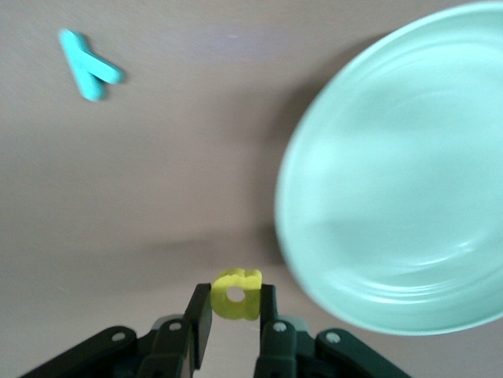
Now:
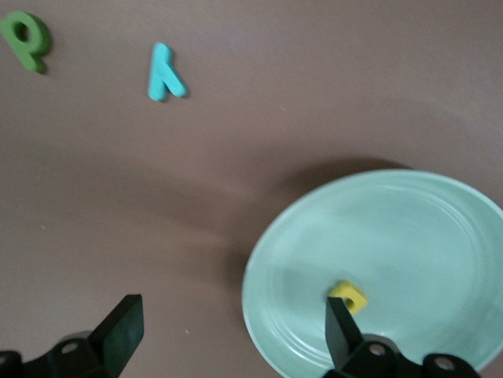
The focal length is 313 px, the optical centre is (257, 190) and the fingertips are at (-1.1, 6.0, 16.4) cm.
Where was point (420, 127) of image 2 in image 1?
out of view
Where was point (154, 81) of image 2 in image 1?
[80, 77]
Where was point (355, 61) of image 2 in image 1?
out of view
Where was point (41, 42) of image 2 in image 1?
out of view
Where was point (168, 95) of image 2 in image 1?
[104, 86]
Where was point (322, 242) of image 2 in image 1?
[352, 172]
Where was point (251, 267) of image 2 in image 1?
[288, 235]
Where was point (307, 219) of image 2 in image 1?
[321, 151]
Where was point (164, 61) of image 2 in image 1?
[78, 50]
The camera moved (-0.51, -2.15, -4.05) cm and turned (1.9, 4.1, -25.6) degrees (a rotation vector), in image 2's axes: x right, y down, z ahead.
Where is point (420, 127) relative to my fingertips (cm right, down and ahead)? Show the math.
In image 1: out of view, so can't triangulate
Estimated depth ≈ 20.8 cm
Right of the camera = (x - centre x) · depth / focal length = (420 - 257) · 20.8 / 313 = 10.8 cm
Down from the camera = (y - centre y) · depth / focal length = (127 - 190) · 20.8 / 313 = -4.2 cm
From the fingertips = (right, down, depth) - fingertips = (10.8, -4.2, 20.8) - (-1.1, 6.0, 16.4) = (11.9, -10.2, 4.4) cm
Would closing now pinch that exact spot? no
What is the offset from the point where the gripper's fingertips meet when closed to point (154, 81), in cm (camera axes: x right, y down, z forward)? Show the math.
In image 1: (80, 77)
Lens distortion: small
Corrected for the turn = (80, 77) rotated by (-1.9, -4.1, 25.6) degrees = (120, 13)
Parallax in y = 13 - 81 = -68 px
Pixels from centre = 13 - 190 = -177 px
Depth = (focal length · move down - pixels from centre · move ahead) / parallax = (313 · (-2.15) - (-177) · (-4.05)) / (-68) = (-672.95 - 716.85) / (-68) = -1389.8 / (-68) = 20.4 cm
Right of the camera = (x - centre x) · depth / focal length = (154 - 257) · 20.4 / 313 = -6.7 cm
Down from the camera = (y - centre y) · depth / focal length = (81 - 190) · 20.4 / 313 = -7.1 cm
From the fingertips = (right, down, depth) - fingertips = (-6.7, -7.1, 20.4) - (-1.1, 6.0, 16.4) = (-5.6, -13.1, 4.0) cm
Would closing now pinch that exact spot? no
